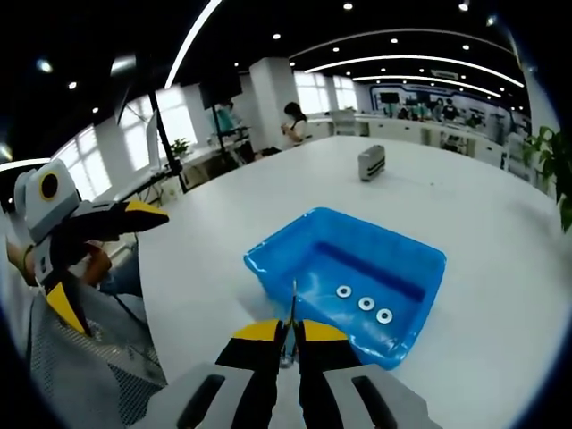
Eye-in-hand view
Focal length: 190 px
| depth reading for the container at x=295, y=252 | 227 mm |
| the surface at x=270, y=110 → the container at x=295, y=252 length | 4156 mm |
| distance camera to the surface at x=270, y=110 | 3465 mm |
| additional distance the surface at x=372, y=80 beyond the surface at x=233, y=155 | 2596 mm |
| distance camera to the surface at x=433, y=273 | 137 mm |
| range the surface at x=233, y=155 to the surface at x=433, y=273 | 2366 mm |
